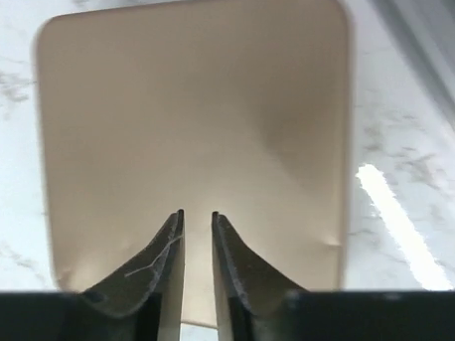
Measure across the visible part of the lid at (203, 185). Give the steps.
Actual size ≈ 17.9 cm
Edge pixels: (188, 1), (215, 325)
Size in the image = √((215 - 188)² + (325 - 1)²) = 325 px
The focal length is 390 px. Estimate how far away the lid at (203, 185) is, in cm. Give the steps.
Depth = focal length × actual size / size in the image = 390 × 17.9 / 325 = 21.5 cm
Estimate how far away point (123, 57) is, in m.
0.214
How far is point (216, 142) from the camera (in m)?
0.204
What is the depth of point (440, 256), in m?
0.239
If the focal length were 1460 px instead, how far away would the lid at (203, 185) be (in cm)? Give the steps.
Depth = focal length × actual size / size in the image = 1460 × 17.9 / 325 = 80.4 cm
